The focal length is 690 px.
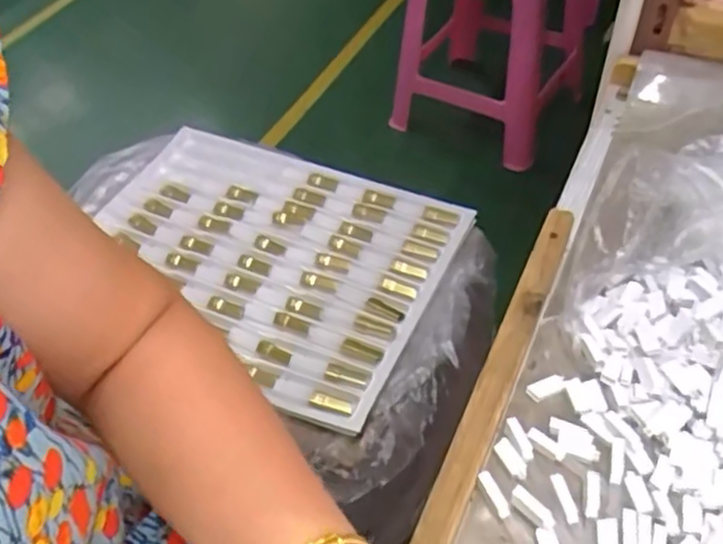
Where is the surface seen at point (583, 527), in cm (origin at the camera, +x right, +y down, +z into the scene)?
(11.9, 13.7, 37.3)

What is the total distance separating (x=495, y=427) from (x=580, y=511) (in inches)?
2.44

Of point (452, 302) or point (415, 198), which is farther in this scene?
point (415, 198)

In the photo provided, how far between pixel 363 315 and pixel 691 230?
1.129ft

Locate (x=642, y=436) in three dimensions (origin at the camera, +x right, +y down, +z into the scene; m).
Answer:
(0.165, 0.096, 0.407)

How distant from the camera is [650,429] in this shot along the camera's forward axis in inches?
15.99

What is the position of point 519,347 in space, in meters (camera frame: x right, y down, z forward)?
(0.098, 0.047, 0.430)

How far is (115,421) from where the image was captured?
334 millimetres

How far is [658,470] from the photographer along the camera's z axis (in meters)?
0.39

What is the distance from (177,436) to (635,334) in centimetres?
28.6

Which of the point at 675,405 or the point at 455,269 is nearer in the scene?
the point at 675,405

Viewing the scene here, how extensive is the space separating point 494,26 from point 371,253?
4.607 feet

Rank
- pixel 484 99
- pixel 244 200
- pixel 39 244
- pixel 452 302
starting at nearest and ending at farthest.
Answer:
pixel 39 244
pixel 452 302
pixel 244 200
pixel 484 99

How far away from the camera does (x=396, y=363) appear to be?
0.68 metres

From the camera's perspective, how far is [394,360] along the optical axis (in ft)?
2.24

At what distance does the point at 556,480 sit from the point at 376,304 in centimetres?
35.2

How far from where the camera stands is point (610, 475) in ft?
1.28

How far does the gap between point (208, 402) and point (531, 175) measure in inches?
54.26

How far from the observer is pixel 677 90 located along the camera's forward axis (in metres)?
0.65

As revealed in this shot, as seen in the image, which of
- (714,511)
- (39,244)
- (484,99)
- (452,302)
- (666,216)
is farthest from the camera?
(484,99)

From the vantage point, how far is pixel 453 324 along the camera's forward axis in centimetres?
72.1

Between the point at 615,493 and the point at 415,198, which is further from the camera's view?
the point at 415,198

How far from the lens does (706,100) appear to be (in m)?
0.63
